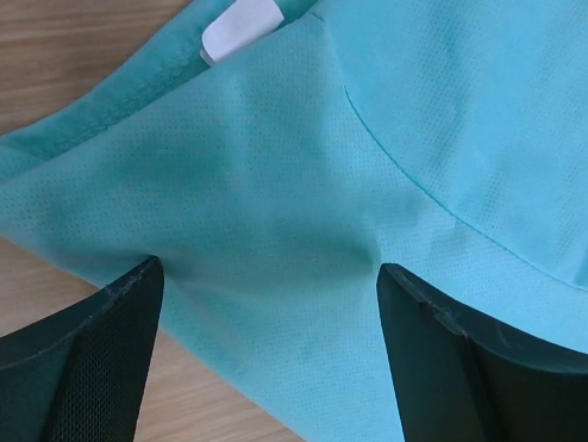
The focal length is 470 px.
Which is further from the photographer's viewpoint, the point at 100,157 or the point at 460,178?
the point at 460,178

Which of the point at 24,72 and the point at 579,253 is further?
the point at 579,253

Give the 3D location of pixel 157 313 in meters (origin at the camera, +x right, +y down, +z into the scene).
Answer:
(-0.041, 0.028, 0.140)

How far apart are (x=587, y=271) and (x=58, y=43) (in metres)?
0.23

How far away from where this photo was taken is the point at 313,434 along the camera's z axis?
18.5 cm

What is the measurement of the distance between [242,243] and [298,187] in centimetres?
2.6

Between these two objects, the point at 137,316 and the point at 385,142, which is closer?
the point at 137,316

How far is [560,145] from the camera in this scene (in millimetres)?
192

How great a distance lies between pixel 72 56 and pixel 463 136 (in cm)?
13.4

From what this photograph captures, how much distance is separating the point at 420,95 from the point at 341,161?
37mm

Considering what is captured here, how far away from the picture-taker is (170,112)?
0.460 feet

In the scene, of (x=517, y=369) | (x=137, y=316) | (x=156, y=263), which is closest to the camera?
(x=517, y=369)

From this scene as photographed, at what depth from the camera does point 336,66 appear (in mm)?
151

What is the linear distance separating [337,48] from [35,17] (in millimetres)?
90

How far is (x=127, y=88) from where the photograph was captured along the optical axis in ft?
0.46

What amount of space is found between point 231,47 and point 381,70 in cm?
5.1

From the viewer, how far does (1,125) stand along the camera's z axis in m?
0.13

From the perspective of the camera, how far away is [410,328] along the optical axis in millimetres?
117

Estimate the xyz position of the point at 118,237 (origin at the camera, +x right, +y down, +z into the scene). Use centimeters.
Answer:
(-5.4, 0.5, 14.2)

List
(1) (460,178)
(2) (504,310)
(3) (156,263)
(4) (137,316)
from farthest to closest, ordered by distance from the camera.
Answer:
(2) (504,310)
(1) (460,178)
(3) (156,263)
(4) (137,316)

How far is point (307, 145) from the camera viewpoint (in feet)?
0.51

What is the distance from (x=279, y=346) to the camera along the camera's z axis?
0.559ft

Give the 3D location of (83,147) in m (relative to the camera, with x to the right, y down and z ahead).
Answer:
(-0.062, -0.022, 0.135)
